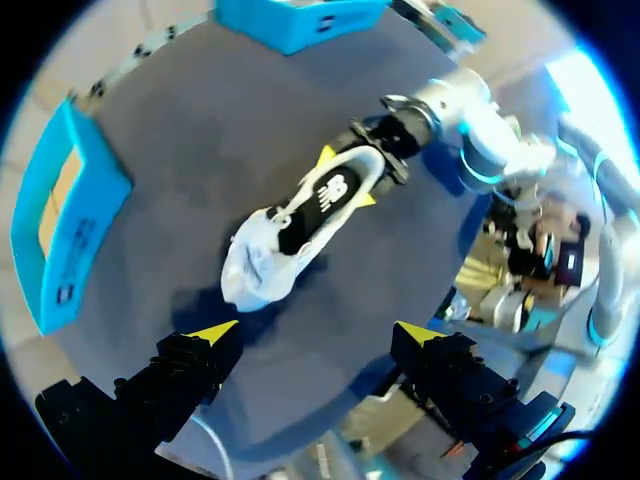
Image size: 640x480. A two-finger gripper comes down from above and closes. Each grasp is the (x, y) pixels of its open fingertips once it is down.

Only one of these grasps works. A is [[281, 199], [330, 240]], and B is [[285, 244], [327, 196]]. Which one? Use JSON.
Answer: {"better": "A", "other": "too_narrow"}

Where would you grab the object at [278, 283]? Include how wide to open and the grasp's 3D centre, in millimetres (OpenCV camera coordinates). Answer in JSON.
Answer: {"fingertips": [[284, 200], [325, 249]], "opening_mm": 82, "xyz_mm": [-17, -25, 269]}

